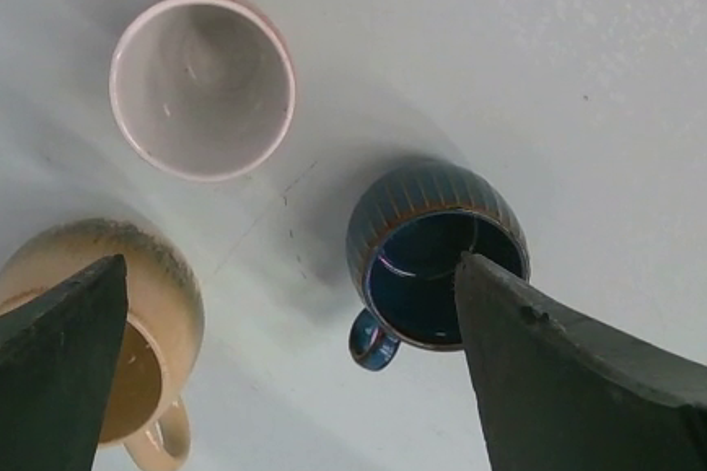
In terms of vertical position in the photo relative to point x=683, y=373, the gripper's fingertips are further up.
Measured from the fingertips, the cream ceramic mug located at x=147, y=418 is 18 cm away.
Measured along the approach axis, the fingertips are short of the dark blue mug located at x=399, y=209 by 9 cm.
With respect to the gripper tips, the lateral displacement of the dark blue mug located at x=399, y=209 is 5 cm right.
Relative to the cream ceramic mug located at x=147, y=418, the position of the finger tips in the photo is higher.
